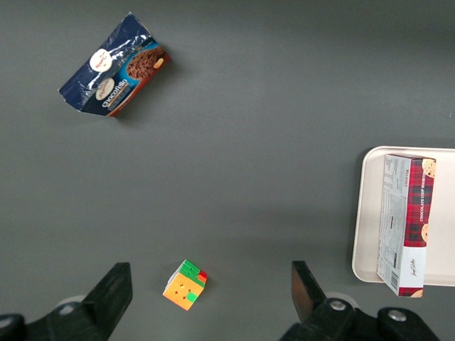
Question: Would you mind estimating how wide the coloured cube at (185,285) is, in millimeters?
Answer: roughly 63mm

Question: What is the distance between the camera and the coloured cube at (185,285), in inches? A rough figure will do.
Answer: Maybe 20in.

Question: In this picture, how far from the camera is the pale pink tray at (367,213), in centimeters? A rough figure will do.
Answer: Roughly 53cm.

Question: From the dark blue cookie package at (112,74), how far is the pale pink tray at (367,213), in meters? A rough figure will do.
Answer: Roughly 0.51m in a straight line.

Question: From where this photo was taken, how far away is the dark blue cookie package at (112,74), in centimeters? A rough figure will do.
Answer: Its depth is about 40cm.

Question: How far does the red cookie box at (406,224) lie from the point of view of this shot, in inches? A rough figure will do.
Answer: Its depth is about 18in.

